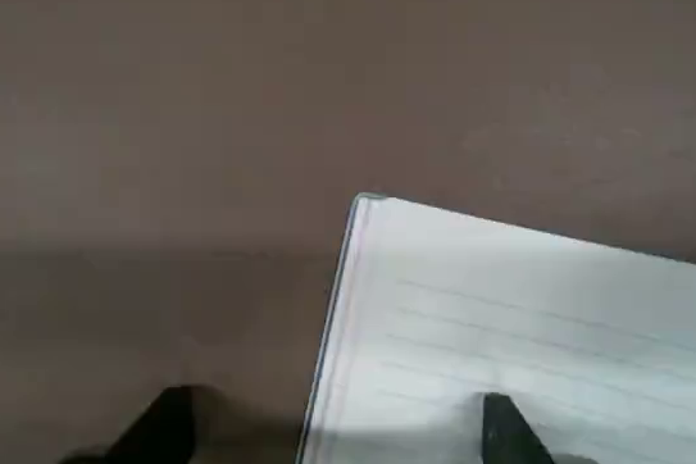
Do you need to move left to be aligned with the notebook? No
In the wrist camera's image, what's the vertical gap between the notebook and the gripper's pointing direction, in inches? Should be 0.7 inches up.
